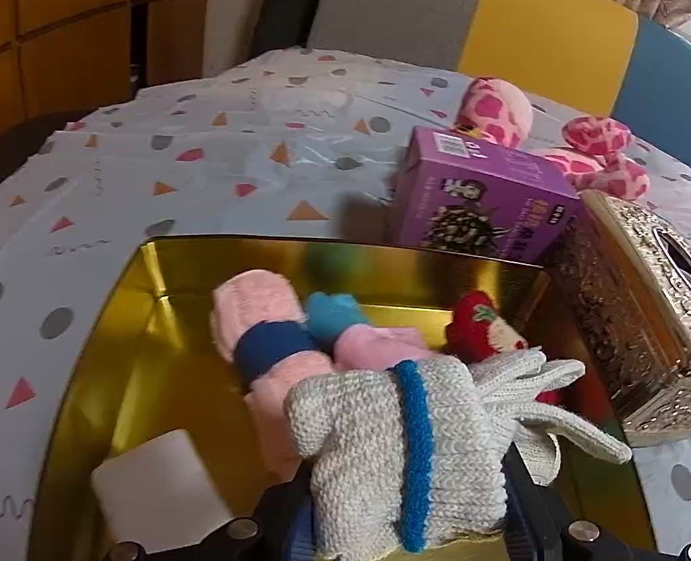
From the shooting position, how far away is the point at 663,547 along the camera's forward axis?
161 mm

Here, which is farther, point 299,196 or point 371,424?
point 299,196

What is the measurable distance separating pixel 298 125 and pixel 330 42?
1.873 feet

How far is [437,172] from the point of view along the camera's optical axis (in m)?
0.25

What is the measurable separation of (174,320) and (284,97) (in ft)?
1.32

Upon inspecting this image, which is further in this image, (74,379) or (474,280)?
(474,280)

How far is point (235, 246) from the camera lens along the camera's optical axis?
25.2 centimetres

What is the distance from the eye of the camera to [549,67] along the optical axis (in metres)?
0.78

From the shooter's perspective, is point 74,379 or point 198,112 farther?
point 198,112

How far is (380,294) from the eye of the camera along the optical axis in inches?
10.95

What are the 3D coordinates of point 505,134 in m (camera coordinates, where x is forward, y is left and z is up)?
(0.335, -0.137, 0.136)

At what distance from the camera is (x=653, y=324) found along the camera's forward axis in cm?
18.0

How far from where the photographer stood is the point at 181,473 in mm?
165

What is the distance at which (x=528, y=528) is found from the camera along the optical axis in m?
0.07

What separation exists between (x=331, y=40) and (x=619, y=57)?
0.69m

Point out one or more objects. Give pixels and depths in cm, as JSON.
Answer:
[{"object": "gold tin", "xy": [100, 357], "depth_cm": 19.3}, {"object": "pink rolls", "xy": [261, 337], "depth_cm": 20.9}]

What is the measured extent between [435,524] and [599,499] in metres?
0.15

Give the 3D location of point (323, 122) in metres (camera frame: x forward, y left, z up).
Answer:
(0.514, 0.034, 0.207)
